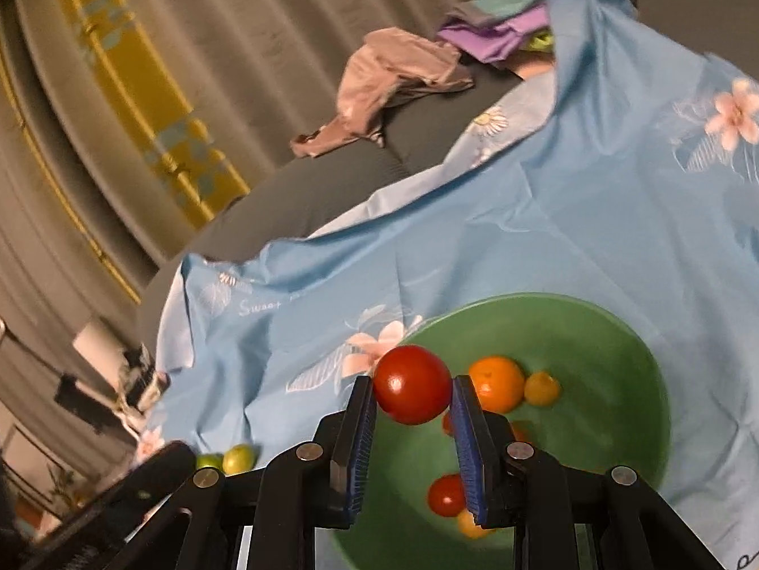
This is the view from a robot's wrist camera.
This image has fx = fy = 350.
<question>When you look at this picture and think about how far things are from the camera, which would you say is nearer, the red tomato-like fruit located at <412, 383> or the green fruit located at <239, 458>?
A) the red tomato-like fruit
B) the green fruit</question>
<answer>A</answer>
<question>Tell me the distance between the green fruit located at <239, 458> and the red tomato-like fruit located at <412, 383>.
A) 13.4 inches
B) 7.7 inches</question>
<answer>A</answer>
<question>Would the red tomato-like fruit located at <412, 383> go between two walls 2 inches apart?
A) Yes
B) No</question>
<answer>A</answer>
